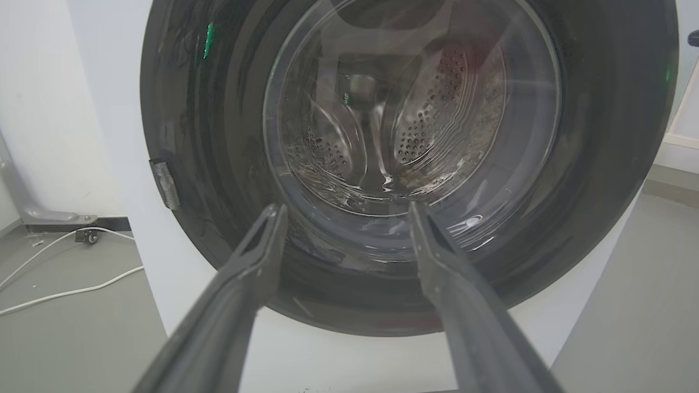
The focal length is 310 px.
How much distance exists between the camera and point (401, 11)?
28.7 centimetres

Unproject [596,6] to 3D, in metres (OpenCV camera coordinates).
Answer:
(0.209, -0.161, 0.250)

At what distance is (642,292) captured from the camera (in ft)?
2.592

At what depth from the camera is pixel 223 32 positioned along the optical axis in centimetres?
25.0

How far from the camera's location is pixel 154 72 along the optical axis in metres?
0.249

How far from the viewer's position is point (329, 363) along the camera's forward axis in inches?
18.57

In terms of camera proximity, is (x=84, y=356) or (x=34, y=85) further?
(x=34, y=85)

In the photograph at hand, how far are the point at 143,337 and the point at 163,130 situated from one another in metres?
0.597

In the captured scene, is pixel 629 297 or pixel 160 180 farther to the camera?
pixel 629 297

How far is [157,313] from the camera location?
715 millimetres

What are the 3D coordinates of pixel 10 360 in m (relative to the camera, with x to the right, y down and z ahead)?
(-0.678, 0.330, 0.597)

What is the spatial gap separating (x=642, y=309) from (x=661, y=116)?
71.5cm

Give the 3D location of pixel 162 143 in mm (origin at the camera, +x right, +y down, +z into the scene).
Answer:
(-163, -46, 273)

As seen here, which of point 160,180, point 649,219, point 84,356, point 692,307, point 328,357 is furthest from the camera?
point 649,219

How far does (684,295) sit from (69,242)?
5.741 feet

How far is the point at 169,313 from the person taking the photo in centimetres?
40.3

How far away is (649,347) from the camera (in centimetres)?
64.3

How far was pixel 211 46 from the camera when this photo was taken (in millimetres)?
252

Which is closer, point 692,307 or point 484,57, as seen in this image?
point 484,57

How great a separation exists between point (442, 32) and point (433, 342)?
41.8 cm

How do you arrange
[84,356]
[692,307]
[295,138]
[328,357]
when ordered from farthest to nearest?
[692,307], [84,356], [328,357], [295,138]

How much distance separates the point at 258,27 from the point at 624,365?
0.873 m

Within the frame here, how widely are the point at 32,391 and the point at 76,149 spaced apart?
61.6cm
